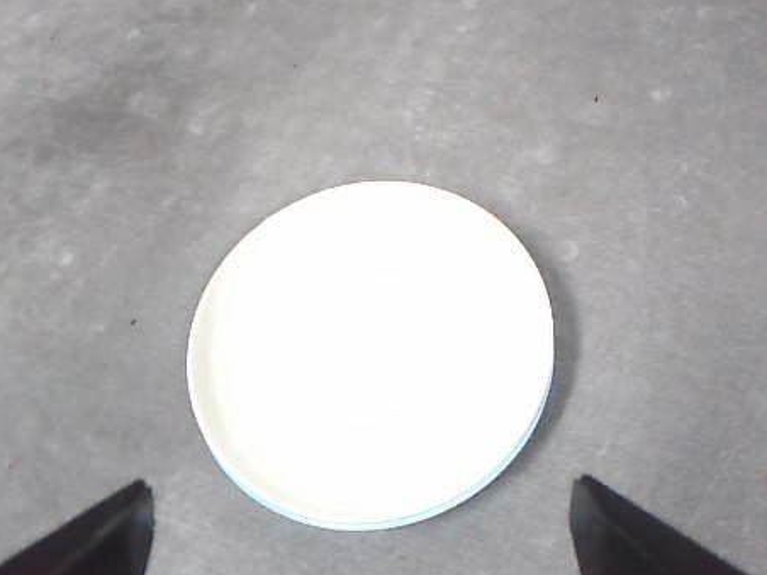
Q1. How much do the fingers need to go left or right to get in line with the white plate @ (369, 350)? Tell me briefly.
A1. For the white plate: 0.4 centimetres right.

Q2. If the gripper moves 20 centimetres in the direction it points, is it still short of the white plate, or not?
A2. yes

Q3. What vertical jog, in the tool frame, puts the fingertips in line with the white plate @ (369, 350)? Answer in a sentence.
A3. It's 10.6 centimetres down.

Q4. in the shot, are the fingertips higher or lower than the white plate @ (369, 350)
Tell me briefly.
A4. The fingertips are lower in the shot.

